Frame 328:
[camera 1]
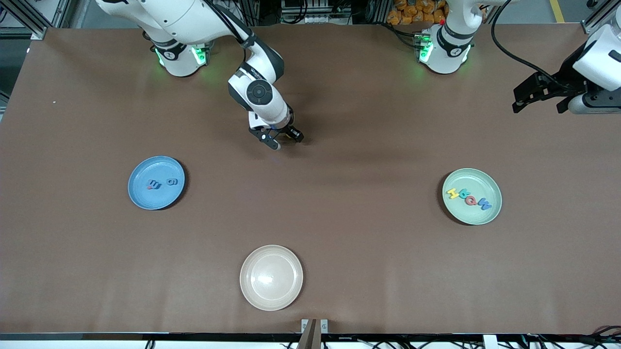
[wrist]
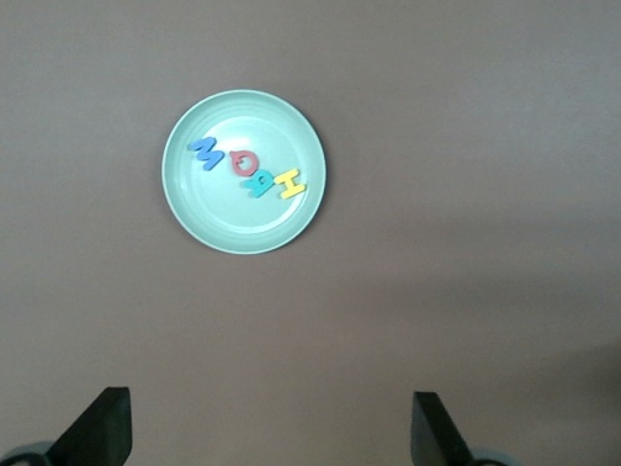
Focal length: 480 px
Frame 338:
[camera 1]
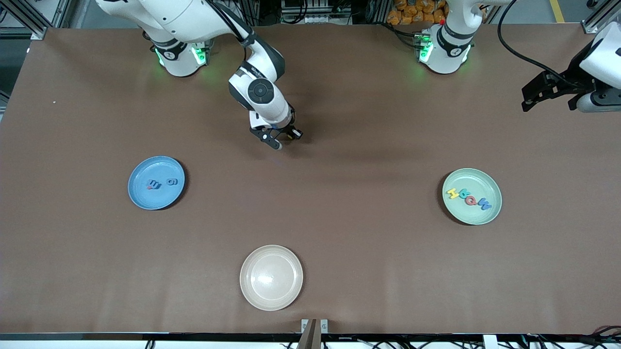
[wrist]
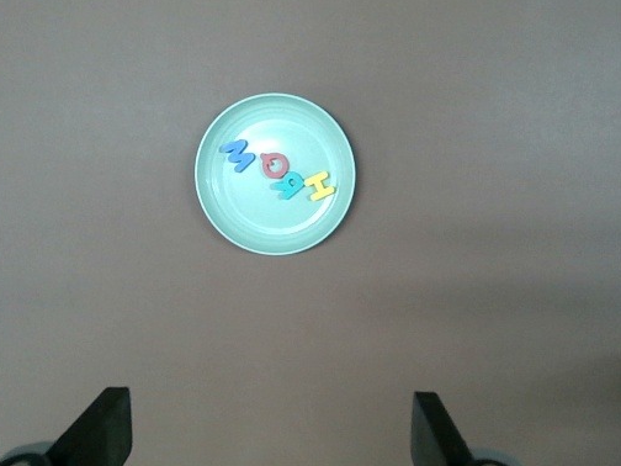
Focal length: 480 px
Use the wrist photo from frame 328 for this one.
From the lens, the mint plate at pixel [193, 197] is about 60.1 cm away.
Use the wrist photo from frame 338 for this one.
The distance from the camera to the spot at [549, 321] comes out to 63.3 cm.
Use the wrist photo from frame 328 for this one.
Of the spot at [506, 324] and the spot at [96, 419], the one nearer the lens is the spot at [96, 419].
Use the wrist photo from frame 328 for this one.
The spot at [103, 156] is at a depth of 59.9 cm.
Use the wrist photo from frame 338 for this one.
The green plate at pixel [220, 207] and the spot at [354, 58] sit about 25.1 cm from each other.
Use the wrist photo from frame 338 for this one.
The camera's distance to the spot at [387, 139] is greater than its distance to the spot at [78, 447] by 49.1 cm.
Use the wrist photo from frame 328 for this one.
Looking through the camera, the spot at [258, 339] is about 64.0 cm away.
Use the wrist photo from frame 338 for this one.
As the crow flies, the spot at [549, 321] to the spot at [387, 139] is 32.2 cm.
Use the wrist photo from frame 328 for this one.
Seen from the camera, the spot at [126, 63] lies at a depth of 58.2 cm.
